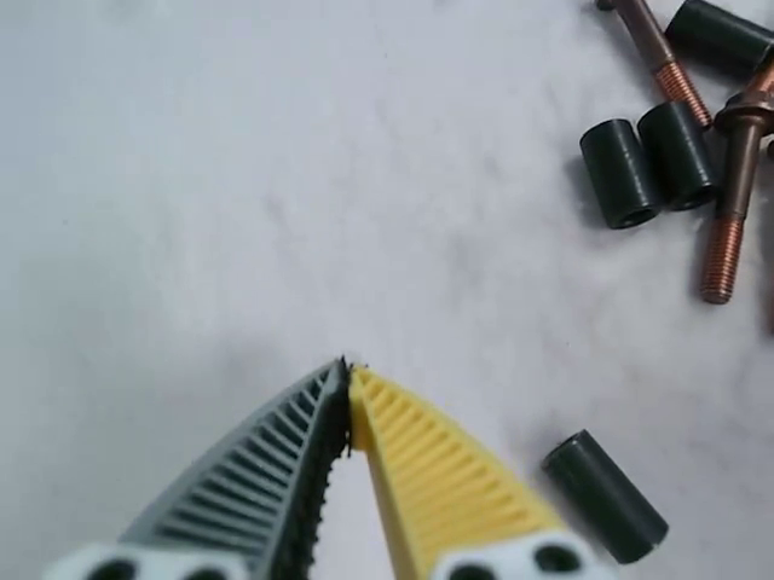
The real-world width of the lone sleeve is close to 17 mm.
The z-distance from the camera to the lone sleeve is 152 mm.
